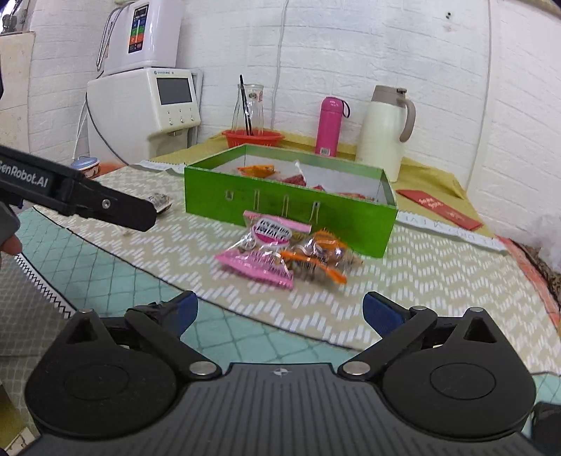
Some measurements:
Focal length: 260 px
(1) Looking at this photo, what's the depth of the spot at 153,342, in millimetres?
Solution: 66 millimetres
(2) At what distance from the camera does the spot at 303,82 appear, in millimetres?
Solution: 723 millimetres
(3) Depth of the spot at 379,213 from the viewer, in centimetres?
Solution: 27.9 centimetres
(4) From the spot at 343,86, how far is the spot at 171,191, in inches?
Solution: 23.0 inches
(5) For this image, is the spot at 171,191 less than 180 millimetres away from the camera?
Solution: No
